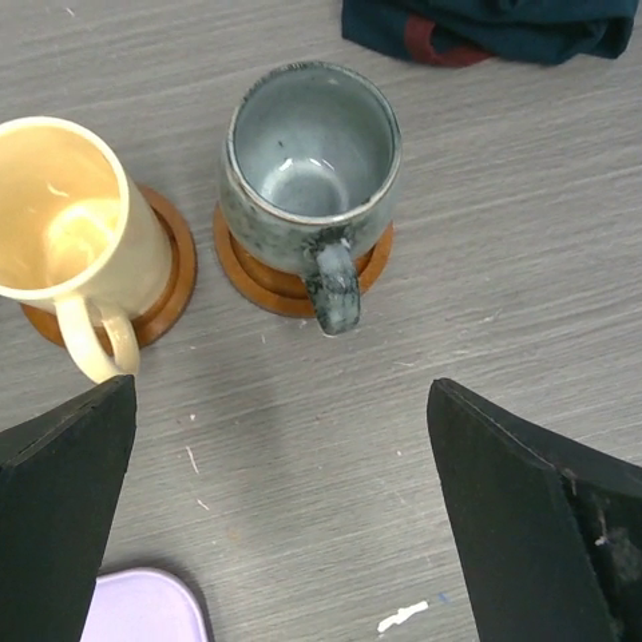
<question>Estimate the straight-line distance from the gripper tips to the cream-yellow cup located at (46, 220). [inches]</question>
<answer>Approximately 8.5 inches.</answer>
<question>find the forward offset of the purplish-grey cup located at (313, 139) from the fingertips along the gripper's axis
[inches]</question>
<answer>The purplish-grey cup located at (313, 139) is 7.7 inches ahead.</answer>
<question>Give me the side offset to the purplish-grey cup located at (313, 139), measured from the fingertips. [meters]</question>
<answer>Estimate: 0.017 meters right.</answer>
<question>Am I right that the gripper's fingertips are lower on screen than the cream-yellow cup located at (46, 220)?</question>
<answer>Yes.</answer>
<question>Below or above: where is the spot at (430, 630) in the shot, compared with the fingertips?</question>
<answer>The spot at (430, 630) appears below the fingertips in the shot.</answer>
